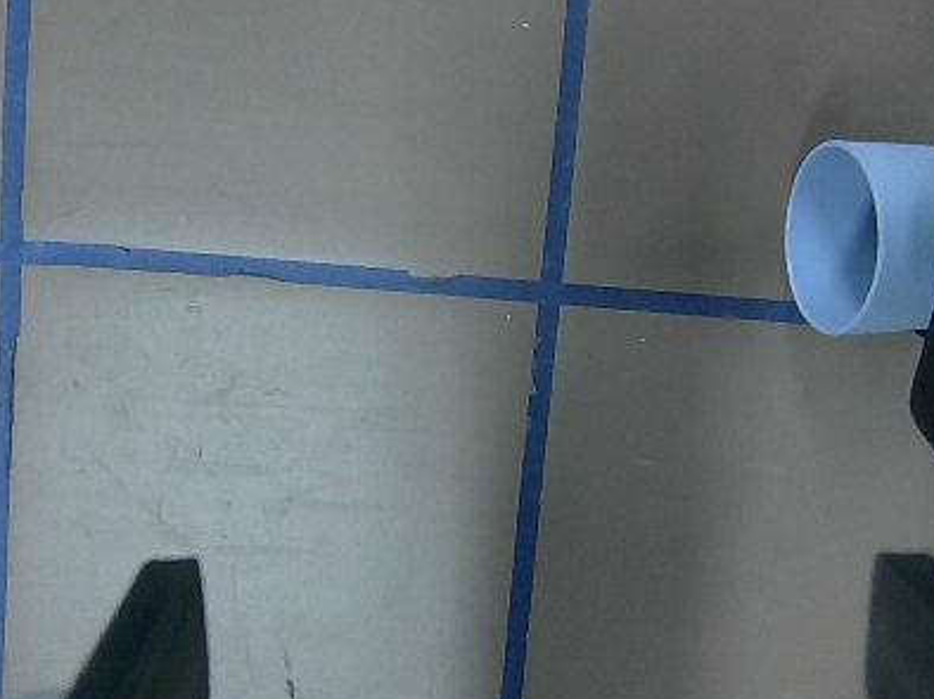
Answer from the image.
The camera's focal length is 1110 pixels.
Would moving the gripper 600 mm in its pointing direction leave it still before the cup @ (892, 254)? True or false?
False
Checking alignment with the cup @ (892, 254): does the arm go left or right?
Right
